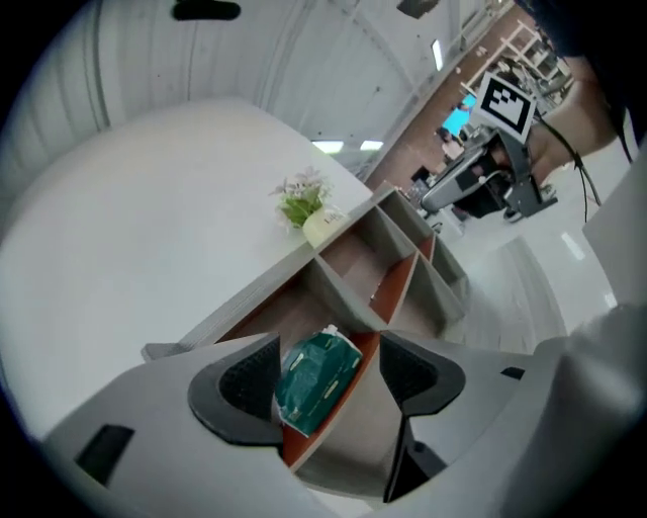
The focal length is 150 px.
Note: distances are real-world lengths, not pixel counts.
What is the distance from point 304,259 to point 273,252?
148 mm

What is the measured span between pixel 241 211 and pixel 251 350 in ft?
1.387

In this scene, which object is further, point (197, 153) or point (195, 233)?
point (197, 153)

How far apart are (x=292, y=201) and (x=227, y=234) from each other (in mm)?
181

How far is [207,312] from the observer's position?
25.4cm

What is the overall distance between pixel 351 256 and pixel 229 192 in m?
0.427

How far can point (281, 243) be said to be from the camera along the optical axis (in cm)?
39.8

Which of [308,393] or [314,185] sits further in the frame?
[314,185]

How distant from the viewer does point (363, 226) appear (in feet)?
1.648

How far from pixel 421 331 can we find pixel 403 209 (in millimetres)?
495

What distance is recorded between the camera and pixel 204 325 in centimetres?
24.0

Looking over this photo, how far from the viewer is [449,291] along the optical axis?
44.8 centimetres

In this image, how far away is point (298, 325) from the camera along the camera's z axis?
31.7cm

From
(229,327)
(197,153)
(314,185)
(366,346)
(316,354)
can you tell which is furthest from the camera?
(197,153)

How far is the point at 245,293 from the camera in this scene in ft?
0.995

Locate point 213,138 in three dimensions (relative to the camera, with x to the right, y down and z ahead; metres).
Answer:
(-0.481, -0.546, 0.478)

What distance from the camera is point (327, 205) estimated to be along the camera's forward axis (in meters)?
0.377

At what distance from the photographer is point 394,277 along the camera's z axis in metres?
0.427

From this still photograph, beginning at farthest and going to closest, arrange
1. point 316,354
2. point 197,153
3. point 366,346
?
point 197,153 → point 366,346 → point 316,354

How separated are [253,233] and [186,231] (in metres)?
0.170

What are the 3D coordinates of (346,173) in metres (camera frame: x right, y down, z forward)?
(0.122, -0.467, 0.738)

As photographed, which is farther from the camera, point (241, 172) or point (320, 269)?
point (241, 172)

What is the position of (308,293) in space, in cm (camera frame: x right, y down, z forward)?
(-3.4, 7.6, 35.7)
